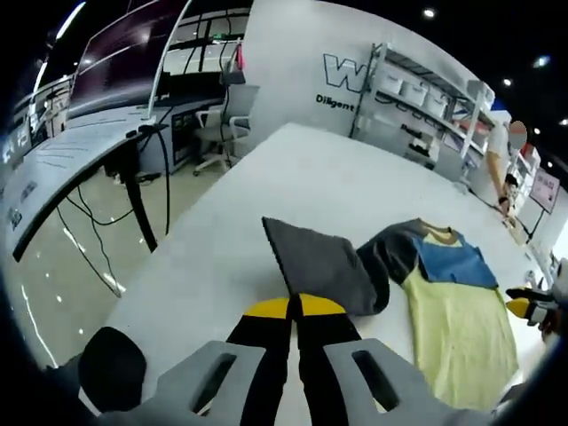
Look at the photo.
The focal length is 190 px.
Report the depth value at the white table at (293, 169). [cm]
=> Depth: 44 centimeters.
Where along the depth axis is the surface at (146, 209), counting from the camera in cm?
=> It's about 128 centimeters away.
please estimate depth for the surface at (434, 199)
[cm]
=> 51 centimeters or so.
How far is the white table at (293, 169) from the surface at (146, 209) in cm?
=> Best guess: 148 centimeters.
Next, the distance between the surface at (201, 61) and the surface at (305, 140). [cm]
=> That's roughly 337 centimeters.
The surface at (201, 61) — depth in cm?
=> Estimated at 230 centimeters.
As seen in the photo, which lies farther from the camera: the surface at (372, 200) or the surface at (211, 221)?
=> Looks like the surface at (372, 200).
